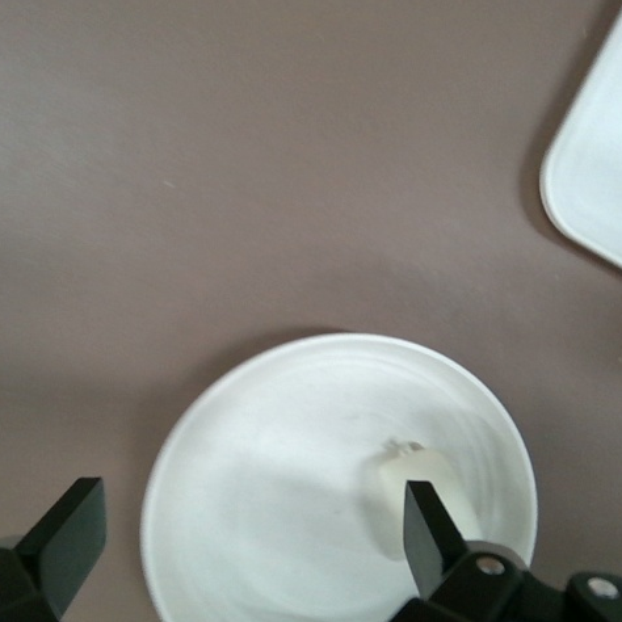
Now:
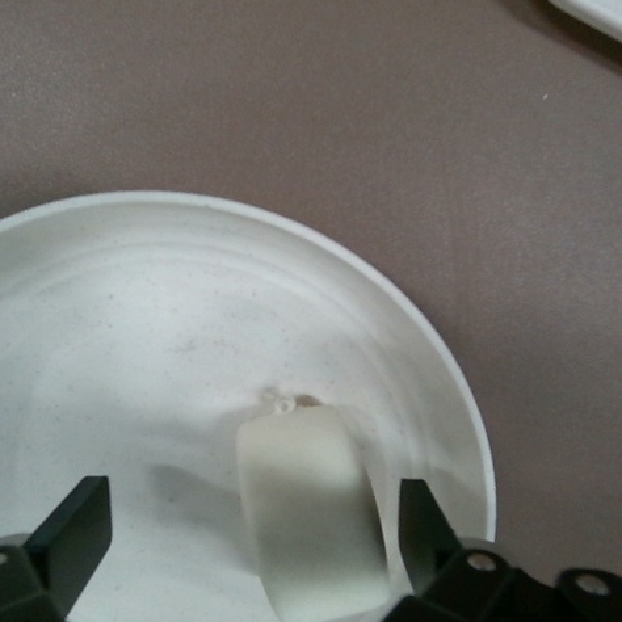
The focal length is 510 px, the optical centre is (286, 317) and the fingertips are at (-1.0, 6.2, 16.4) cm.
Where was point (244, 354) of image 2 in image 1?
[385, 421]
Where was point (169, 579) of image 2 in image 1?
[329, 565]
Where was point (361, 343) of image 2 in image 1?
[455, 415]
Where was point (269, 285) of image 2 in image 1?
[404, 380]
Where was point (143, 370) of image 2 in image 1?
[326, 431]
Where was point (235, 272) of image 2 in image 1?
[385, 373]
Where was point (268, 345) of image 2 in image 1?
[400, 416]
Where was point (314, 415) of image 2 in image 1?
[423, 457]
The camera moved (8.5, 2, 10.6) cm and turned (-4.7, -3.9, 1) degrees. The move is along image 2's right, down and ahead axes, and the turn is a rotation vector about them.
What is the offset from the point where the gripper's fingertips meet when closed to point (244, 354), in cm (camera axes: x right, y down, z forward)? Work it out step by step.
Same point in image 1: (385, 421)
Lens distortion: small
With the camera's turn undone = (385, 421) rotated by (4.7, 3.9, -1) degrees = (421, 377)
Disparity in x = 421 - 244 = 177 px
Pixels from centre = 421 - 286 = 135 px
Depth = (focal length · move right - pixels from centre · move ahead) / disparity = (510 · 8.5 - 135 · 10.6) / 177 = (4335 - 1431) / 177 = 2904 / 177 = 16.4 cm
Right of the camera = (x - centre x) · depth / focal length = (244 - 286) · 16.4 / 510 = -1.4 cm
Down from the camera = (y - centre y) · depth / focal length = (354 - 317) · 16.4 / 510 = 1.2 cm
From the fingertips = (right, down, depth) - fingertips = (-1.4, 1.2, 16.4) - (-1.0, 6.2, 16.4) = (-0.4, -5.0, 0.0) cm
Between the fingers? no
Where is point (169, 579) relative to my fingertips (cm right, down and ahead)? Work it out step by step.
Same point in image 1: (329, 565)
Lens distortion: small
With the camera's turn undone = (329, 565) rotated by (4.7, 3.9, -1) degrees = (366, 516)
Disparity in x = 366 - 169 = 197 px
Pixels from centre = 366 - 286 = 80 px
Depth = (focal length · move right - pixels from centre · move ahead) / disparity = (510 · 8.5 - 80 · 10.6) / 197 = (4335 - 848) / 197 = 3487 / 197 = 17.7 cm
Right of the camera = (x - centre x) · depth / focal length = (169 - 286) · 17.7 / 510 = -4.1 cm
Down from the camera = (y - centre y) · depth / focal length = (579 - 317) · 17.7 / 510 = 9.1 cm
From the fingertips = (right, down, depth) - fingertips = (-4.1, 9.1, 17.7) - (-1.0, 6.2, 16.4) = (-3.1, 2.9, 1.3) cm
Between the fingers? no
